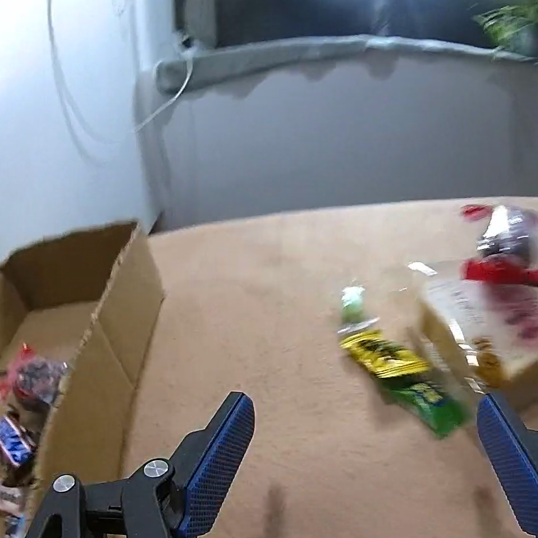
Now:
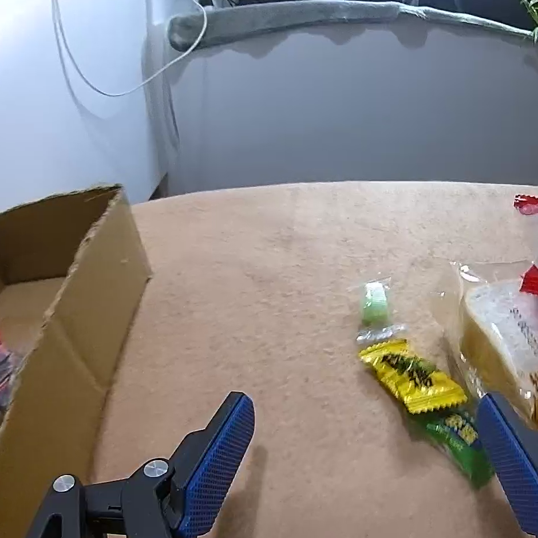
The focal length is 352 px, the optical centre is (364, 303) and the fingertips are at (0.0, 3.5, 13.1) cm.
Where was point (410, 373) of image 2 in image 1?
[382, 351]
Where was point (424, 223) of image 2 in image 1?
[394, 237]
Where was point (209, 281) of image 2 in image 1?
[214, 296]
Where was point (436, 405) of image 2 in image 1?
[403, 373]
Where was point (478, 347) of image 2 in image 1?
[433, 326]
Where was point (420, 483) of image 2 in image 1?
[394, 435]
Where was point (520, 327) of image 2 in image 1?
[467, 308]
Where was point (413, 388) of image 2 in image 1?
[383, 362]
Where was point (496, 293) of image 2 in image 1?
[448, 285]
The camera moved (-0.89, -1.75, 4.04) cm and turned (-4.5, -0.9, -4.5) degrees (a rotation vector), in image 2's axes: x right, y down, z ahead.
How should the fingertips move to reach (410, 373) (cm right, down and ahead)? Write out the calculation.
Match in image 1: (382, 351)
Lens distortion: small
Without the rotation = (382, 351) rotated by (4.5, 0.9, 4.5) degrees = (385, 325)
Shift in y = 325 - 373 = -48 px
Pixels from centre = 325 - 303 = 22 px
Depth = (focal length * move down - pixels from centre * move ahead) / shift = (352 * (-1.75) - 22 * 4.04) / (-48) = (-616 - 88.88) / (-48) = -704.88 / (-48) = 14.7 cm
Right of the camera = (x - centre x) * depth / focal length = (410 - 364) * 14.7 / 352 = 1.9 cm
Down from the camera = (y - centre y) * depth / focal length = (373 - 303) * 14.7 / 352 = 2.9 cm
From the fingertips = (right, down, depth) - fingertips = (1.9, 2.9, 14.7) - (0.0, 3.5, 13.1) = (1.9, -0.6, 1.6) cm
Would closing now pinch that exact spot? no
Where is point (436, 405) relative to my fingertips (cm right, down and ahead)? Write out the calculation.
Match in image 1: (403, 373)
Lens distortion: small
Without the rotation = (403, 373) rotated by (4.5, 0.9, 4.5) degrees = (404, 348)
Shift in y = 348 - 405 = -57 px
Pixels from centre = 348 - 303 = 45 px
Depth = (focal length * move down - pixels from centre * move ahead) / shift = (352 * (-1.75) - 45 * 4.04) / (-57) = (-616 - 181.8) / (-57) = -797.8 / (-57) = 14.0 cm
Right of the camera ≈ 3.0 cm
Down from the camera ≈ 4.3 cm
From the fingertips = (right, down, depth) - fingertips = (3.0, 4.3, 14.0) - (0.0, 3.5, 13.1) = (3.0, 0.8, 0.9) cm
Would closing now pinch that exact spot? maybe
